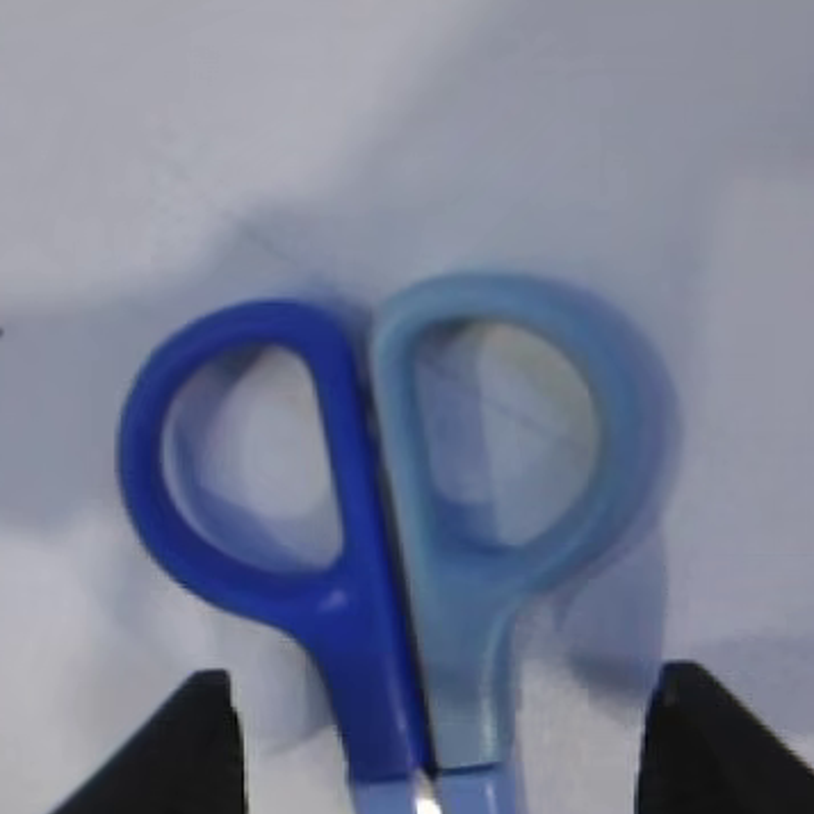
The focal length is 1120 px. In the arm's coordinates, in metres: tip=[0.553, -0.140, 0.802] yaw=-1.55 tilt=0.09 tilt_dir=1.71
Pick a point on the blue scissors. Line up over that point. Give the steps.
Blue scissors: pixel (397, 621)
Spot straight below the gripper: (437, 689)
Error right in the picture ≈ -0.005 m
Error up in the picture ≈ 0.008 m
Picture right, in the arm's axes = (cos(yaw), sin(yaw)) = (cos(-1.55), sin(-1.55)) = (0.021, -1.000)
Picture up, in the arm's axes = (-sin(yaw), cos(yaw)) = (1.000, 0.021)
Move = error right * picture right + error up * picture up = -0.005 * (0.021, -1.000) + 0.008 * (1.000, 0.021) = (0.008, 0.005) m
New position = tip + move = (0.553, -0.140) + (0.008, 0.005) = (0.561, -0.135) m
Distance to move = sqrt(0.008^2 + 0.005^2) = 0.009 m
Lined up to begin with (within 0.02 m)? 0.009 < 0.02, so yes
